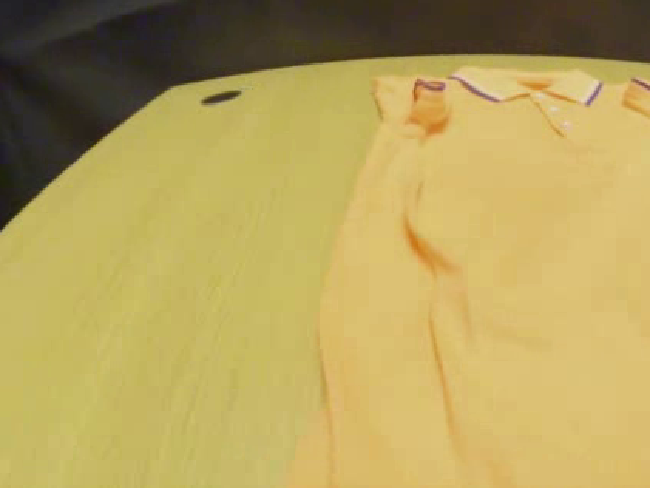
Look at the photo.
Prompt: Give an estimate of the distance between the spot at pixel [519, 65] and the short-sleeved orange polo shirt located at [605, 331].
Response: 56.7 cm

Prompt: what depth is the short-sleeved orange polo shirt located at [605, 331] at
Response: 19.1 cm

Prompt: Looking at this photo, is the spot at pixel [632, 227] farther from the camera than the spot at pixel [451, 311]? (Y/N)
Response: Y

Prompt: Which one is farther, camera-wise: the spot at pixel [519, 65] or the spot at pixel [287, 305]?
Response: the spot at pixel [519, 65]

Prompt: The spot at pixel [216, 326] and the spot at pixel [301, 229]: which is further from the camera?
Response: the spot at pixel [301, 229]

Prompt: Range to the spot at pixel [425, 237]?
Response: 27.1 cm

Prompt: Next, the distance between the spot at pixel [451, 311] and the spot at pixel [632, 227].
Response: 13.6 cm

